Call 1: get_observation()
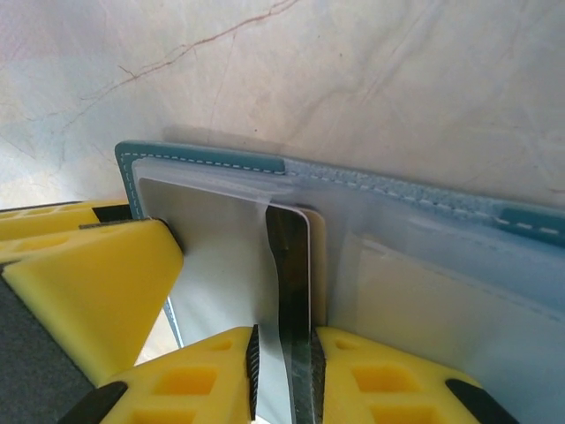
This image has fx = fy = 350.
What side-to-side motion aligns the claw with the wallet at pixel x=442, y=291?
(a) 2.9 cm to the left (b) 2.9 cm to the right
b
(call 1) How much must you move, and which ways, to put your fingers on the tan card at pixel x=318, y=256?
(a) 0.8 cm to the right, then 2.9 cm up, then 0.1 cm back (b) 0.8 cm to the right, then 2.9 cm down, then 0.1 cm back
a
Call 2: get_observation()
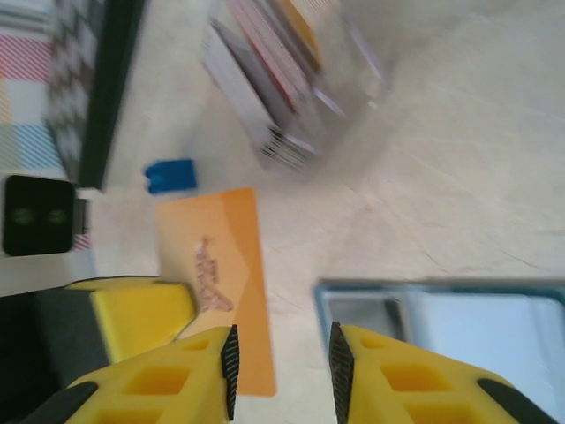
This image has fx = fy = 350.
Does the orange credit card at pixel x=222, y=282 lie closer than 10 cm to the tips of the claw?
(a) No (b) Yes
b
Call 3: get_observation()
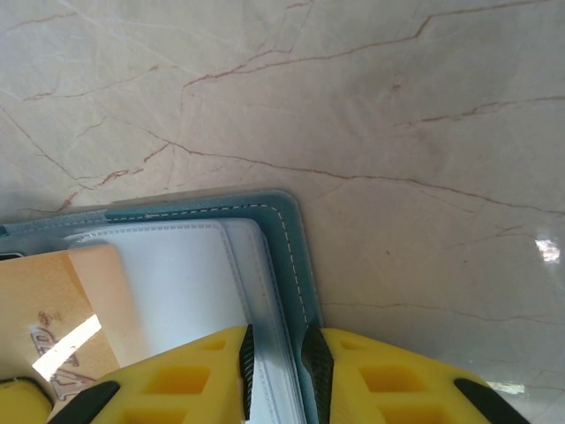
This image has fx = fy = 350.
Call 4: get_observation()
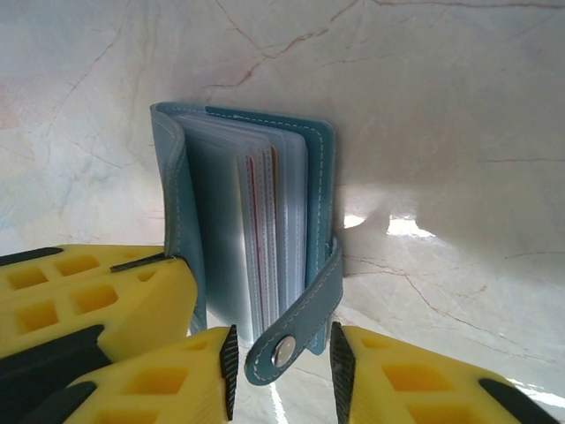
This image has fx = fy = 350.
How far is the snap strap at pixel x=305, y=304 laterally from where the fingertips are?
0.7 cm to the right
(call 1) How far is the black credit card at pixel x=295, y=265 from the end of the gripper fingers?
2.6 cm
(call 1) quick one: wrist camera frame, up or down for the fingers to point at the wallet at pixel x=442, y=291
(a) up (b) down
a
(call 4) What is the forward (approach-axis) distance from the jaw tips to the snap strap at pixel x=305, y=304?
1.5 cm
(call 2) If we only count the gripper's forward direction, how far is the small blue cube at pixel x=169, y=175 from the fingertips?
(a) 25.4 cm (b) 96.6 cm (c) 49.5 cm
a
